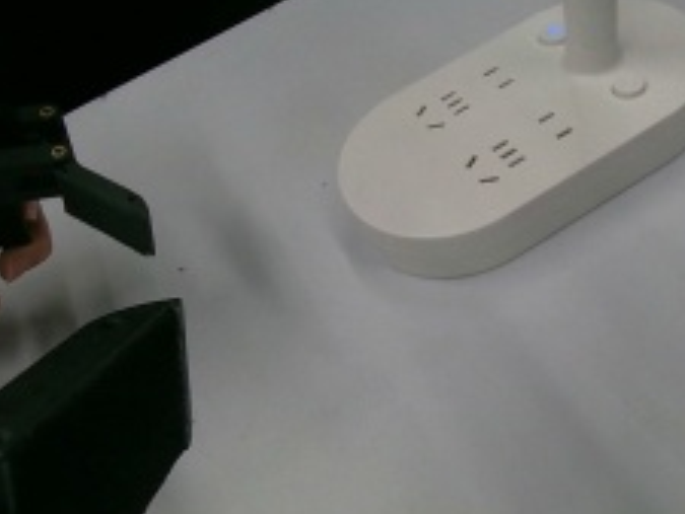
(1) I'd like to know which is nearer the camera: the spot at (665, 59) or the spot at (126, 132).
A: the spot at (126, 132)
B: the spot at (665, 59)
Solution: B
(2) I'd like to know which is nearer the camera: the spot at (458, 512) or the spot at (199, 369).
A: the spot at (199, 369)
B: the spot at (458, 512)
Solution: B
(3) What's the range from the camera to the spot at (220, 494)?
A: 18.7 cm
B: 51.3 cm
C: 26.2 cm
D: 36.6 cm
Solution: C
